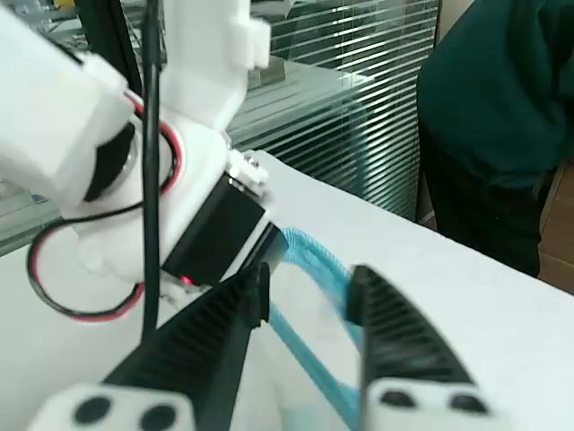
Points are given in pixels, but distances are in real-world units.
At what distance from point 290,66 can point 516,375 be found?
2.380 feet

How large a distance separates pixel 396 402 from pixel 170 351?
50 mm

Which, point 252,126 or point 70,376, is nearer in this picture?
point 70,376

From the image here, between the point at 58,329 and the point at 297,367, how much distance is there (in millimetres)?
248

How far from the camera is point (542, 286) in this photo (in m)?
0.43

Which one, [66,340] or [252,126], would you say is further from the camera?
[252,126]

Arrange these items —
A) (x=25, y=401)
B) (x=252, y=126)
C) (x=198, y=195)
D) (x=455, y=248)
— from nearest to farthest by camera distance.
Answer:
1. (x=198, y=195)
2. (x=25, y=401)
3. (x=455, y=248)
4. (x=252, y=126)

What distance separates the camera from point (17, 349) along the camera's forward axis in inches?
15.52

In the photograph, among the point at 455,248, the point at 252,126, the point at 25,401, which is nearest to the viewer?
the point at 25,401

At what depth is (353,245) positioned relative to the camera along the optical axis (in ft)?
1.61

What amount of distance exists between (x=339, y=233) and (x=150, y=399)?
44.7cm

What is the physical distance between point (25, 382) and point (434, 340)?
40.4cm

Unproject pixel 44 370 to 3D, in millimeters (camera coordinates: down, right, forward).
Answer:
(143, -232, 374)

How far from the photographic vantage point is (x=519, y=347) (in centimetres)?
37.1

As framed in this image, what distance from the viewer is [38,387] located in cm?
36.0

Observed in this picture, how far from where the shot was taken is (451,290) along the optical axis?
1.406ft

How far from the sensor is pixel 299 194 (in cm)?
59.1

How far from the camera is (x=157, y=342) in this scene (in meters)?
0.09

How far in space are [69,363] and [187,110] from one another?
0.999 ft

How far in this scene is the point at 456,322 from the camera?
0.40 meters

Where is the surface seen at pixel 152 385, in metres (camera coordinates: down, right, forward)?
(0.034, -0.029, 0.082)

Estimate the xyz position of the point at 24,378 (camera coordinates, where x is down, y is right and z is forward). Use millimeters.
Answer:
(148, -247, 367)
